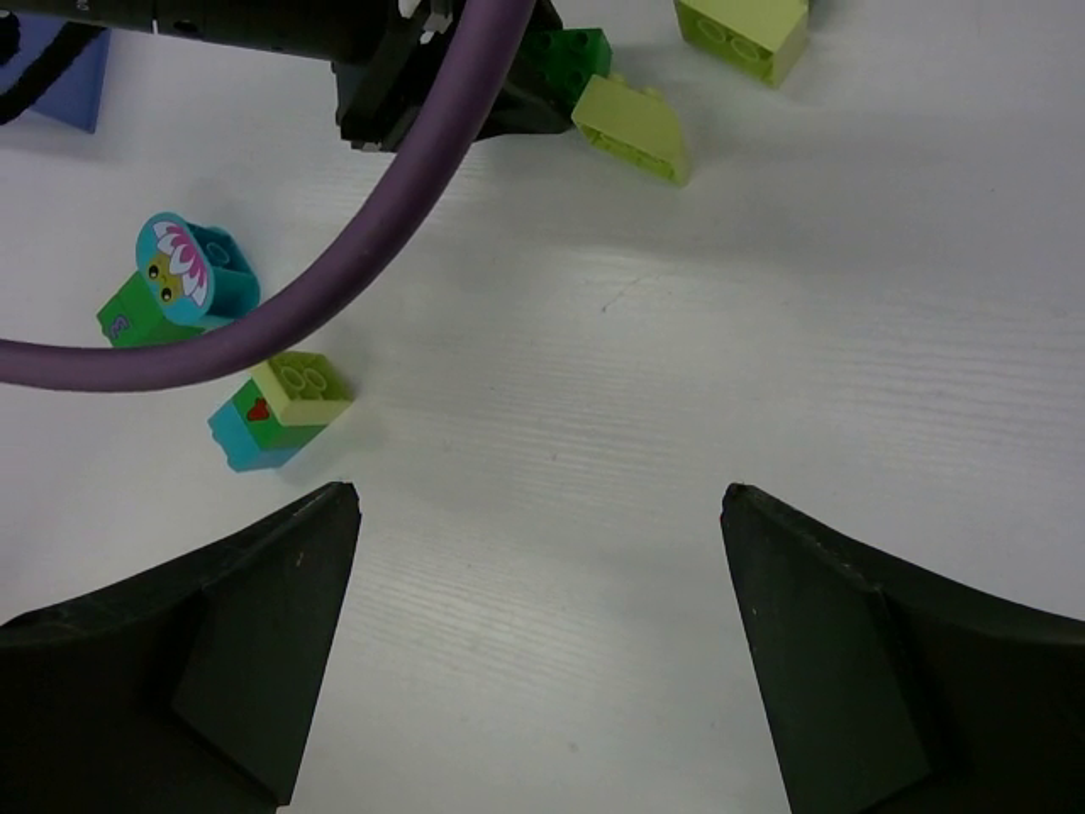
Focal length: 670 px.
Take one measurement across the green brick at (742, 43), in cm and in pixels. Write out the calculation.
Physical size ≈ 4.7 cm
Endpoints: (690, 43), (804, 43)
Apparent size = 804 − 690 = 114 px
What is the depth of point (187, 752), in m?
0.081
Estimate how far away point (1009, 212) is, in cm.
24.1
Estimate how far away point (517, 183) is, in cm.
30.5
